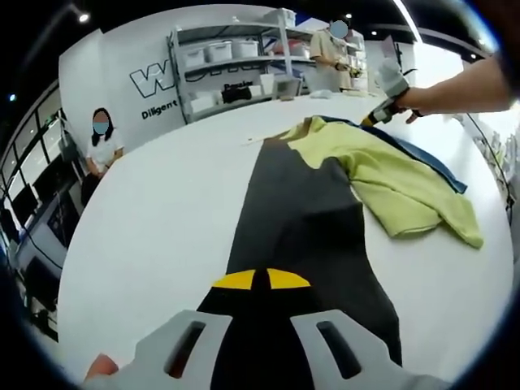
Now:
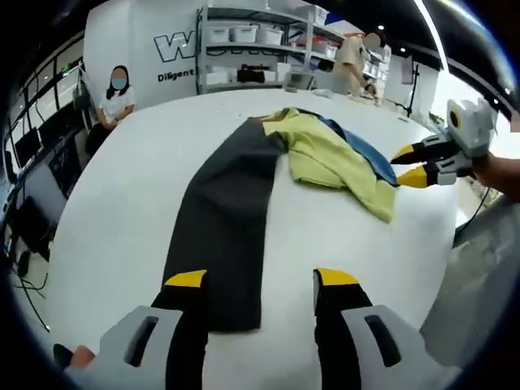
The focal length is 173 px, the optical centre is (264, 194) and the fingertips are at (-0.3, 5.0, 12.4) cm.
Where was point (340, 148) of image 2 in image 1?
[408, 163]
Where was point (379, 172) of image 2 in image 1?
[452, 184]
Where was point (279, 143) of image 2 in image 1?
[341, 173]
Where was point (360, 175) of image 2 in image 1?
[445, 196]
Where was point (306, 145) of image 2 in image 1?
[371, 168]
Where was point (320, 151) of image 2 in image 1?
[390, 174]
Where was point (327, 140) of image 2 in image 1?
[392, 155]
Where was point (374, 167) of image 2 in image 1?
[448, 180]
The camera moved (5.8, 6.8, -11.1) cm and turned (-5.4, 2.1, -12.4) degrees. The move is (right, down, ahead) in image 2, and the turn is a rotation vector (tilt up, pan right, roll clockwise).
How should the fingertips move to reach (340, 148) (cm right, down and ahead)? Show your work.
Same point in image 1: (408, 163)
Lens distortion: too large to triangulate
Depth by eye ~ 28.4 cm
Right of the camera ~ 13.8 cm
Down from the camera ~ -8.5 cm
Offset = (right, down, depth) - fingertips = (13.8, -8.5, 28.4) - (-0.3, 5.0, 12.4) = (14.1, -13.5, 16.0) cm
Between the fingers? no
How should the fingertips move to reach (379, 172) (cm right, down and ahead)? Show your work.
Same point in image 1: (452, 184)
Lens distortion: too large to triangulate
Depth by eye ~ 25.1 cm
Right of the camera ~ 20.0 cm
Down from the camera ~ -3.9 cm
Offset = (right, down, depth) - fingertips = (20.0, -3.9, 25.1) - (-0.3, 5.0, 12.4) = (20.3, -8.9, 12.7) cm
Between the fingers? no
